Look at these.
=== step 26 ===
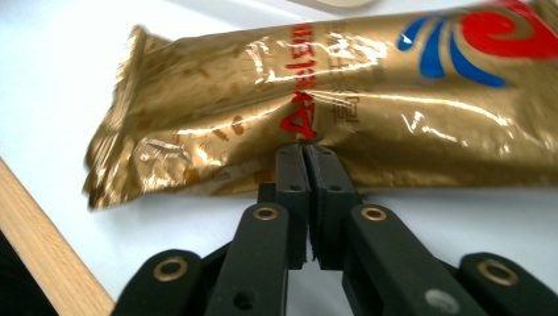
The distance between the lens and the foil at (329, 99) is 87 mm.
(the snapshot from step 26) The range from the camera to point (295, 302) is 98 mm.
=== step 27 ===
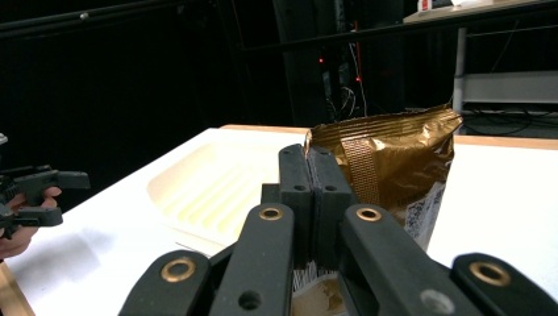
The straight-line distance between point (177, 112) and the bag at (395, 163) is 1455 mm.
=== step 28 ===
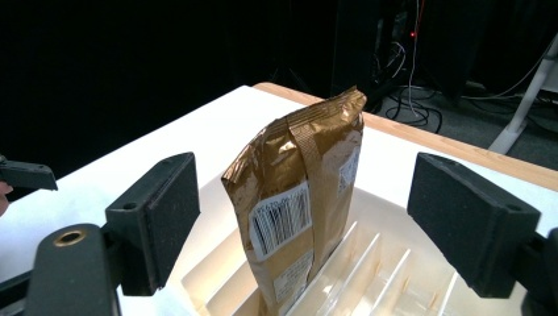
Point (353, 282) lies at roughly 216 mm from the camera.
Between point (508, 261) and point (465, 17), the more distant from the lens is point (465, 17).
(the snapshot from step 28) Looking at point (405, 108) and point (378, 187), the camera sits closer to point (378, 187).
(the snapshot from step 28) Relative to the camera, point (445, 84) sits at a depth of 1415 mm.
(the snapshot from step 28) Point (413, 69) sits 1688 mm from the camera.
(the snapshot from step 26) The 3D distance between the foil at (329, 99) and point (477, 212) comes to 68 mm.
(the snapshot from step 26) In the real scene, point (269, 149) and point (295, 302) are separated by 53 mm, point to point.
